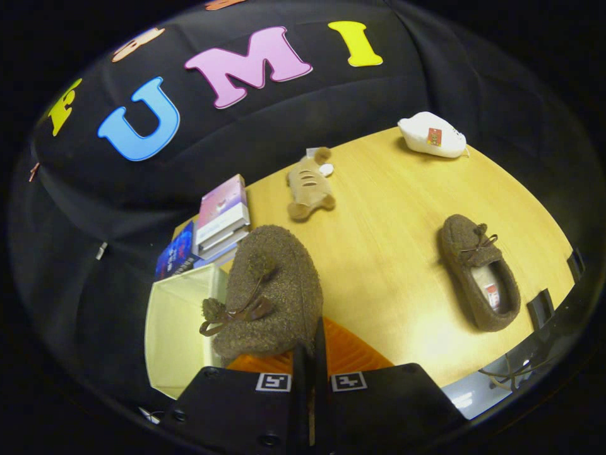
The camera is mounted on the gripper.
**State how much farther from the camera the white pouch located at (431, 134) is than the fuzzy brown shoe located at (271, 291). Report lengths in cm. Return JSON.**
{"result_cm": 26.3}

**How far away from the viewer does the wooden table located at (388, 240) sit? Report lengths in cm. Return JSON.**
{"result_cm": 38.2}

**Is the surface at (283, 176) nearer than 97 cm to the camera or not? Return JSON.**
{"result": true}

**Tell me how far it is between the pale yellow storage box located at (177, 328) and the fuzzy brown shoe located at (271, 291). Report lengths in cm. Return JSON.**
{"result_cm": 36.9}

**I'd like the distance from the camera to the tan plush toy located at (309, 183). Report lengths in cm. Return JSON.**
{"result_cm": 50.1}

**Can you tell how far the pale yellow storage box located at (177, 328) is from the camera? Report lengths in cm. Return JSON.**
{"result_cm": 32.1}

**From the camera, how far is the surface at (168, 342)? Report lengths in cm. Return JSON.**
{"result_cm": 28.0}

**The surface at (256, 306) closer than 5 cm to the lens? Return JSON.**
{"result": false}

